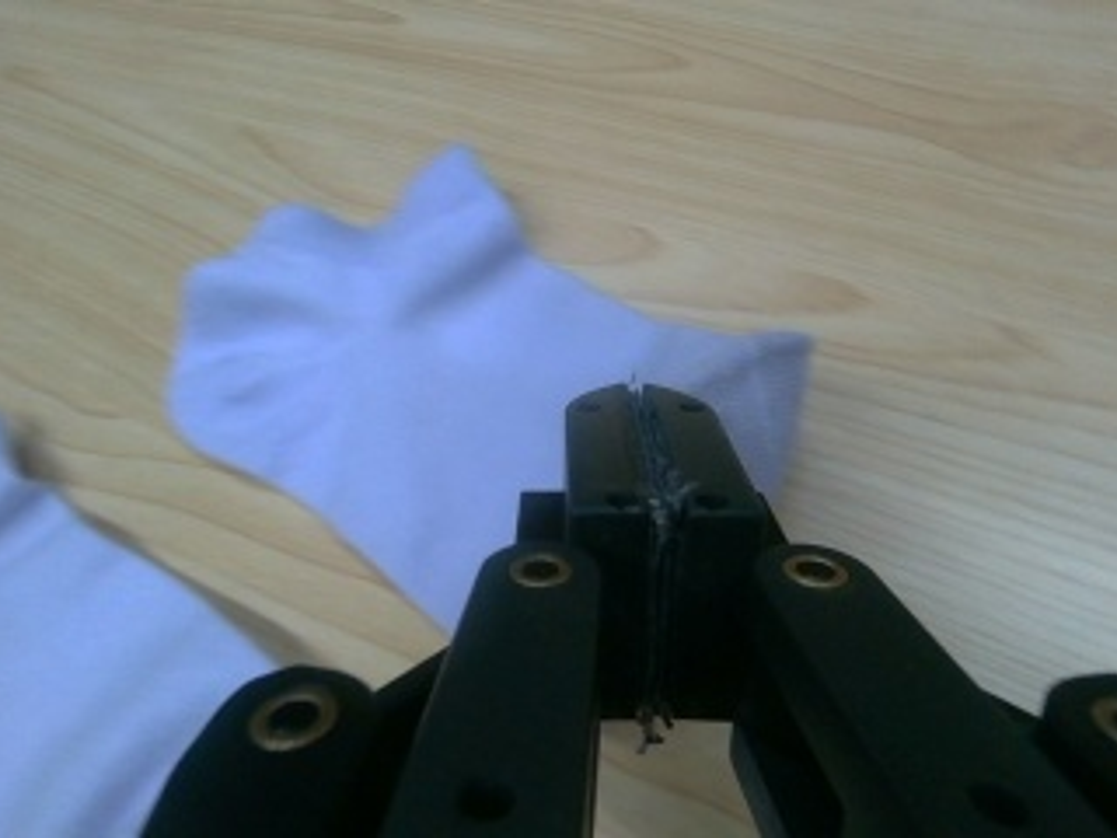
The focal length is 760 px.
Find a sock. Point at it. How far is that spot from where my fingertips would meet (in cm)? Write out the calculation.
Where the fingertips would meet: at (617, 462), depth ≈ 11.2 cm
Sock: at (392, 350), depth ≈ 18.2 cm
Forward = object depth − fingertip depth = 18.2 − 11.2 = 7.0 cm
Right of the fingertips ≈ -4.8 cm
Down from the fingertips ≈ -2.3 cm
Distance = √(forward² + right² + down²) = √(7.0² + (-4.8)² + (-2.3)²) = 8.8 cm
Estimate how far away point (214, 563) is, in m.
0.17
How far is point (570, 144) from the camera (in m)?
0.21
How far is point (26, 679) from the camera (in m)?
0.16
